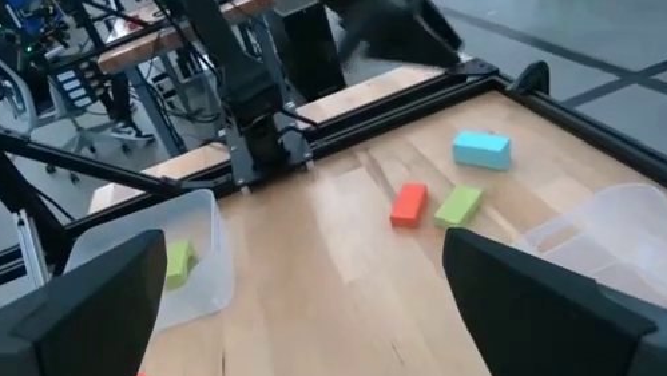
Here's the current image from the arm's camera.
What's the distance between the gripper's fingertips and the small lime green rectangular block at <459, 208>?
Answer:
16.4 inches from the fingertips.
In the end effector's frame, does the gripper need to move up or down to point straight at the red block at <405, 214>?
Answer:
Go down.
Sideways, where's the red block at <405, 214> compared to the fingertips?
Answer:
It's 5.6 inches right.
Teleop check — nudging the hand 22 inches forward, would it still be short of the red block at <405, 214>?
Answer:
no
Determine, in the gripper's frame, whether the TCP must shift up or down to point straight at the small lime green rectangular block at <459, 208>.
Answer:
It's down in the gripper's frame.
